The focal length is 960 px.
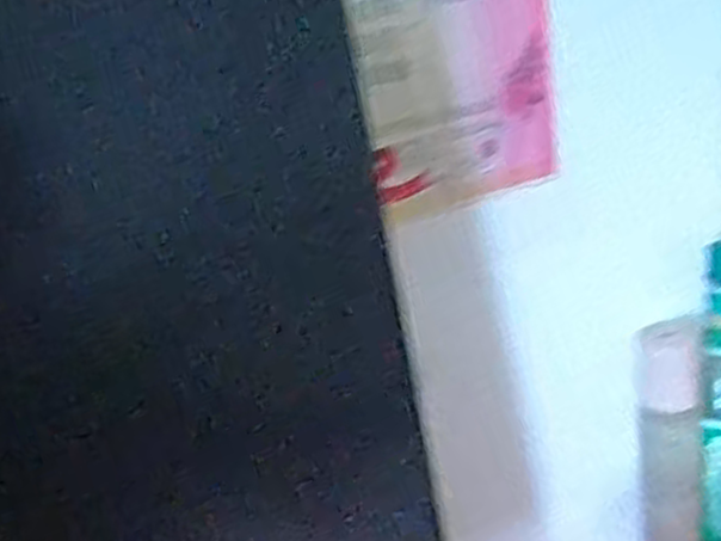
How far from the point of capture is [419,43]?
51.1 centimetres

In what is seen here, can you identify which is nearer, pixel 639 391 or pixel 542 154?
pixel 542 154

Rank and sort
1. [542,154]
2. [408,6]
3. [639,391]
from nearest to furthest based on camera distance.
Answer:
[408,6]
[542,154]
[639,391]

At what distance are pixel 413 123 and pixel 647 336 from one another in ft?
0.753

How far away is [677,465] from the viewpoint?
641 mm

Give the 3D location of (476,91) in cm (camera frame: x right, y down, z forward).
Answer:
(6.5, -9.9, 53.3)

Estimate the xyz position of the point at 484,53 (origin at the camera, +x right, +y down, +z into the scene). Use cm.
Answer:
(6.8, -11.9, 52.8)

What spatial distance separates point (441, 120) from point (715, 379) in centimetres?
27.1

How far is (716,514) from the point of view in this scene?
0.651 meters

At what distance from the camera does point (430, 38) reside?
0.512 m

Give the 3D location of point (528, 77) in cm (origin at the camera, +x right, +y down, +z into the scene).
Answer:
(9.5, -10.9, 54.4)

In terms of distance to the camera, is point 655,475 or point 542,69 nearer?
point 542,69

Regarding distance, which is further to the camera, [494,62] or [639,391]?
[639,391]

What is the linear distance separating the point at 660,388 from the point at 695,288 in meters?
0.071

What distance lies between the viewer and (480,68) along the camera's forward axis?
530mm

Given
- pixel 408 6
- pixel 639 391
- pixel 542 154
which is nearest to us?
pixel 408 6

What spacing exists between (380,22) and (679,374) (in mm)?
310

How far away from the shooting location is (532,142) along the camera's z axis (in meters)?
0.558

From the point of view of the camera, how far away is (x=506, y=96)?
1.774 feet

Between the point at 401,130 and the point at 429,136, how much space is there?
0.017 m

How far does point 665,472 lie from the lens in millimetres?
644

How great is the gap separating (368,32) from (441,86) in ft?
0.170

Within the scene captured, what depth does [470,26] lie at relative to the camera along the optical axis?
0.519 meters
